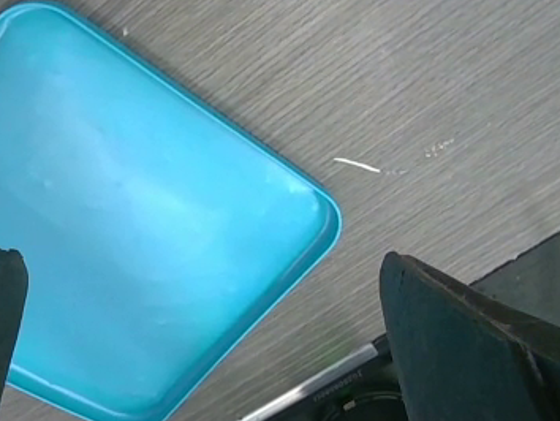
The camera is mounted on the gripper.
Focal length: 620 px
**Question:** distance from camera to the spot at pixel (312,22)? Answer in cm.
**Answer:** approx. 26.7cm

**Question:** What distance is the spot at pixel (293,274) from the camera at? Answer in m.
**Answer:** approx. 0.324m

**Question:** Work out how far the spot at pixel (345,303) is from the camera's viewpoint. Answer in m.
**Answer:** approx. 0.343m

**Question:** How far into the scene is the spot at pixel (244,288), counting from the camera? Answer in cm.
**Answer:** approx. 32.9cm

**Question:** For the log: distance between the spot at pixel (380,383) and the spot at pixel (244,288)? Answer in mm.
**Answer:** approx. 102mm

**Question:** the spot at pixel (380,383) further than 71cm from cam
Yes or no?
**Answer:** no

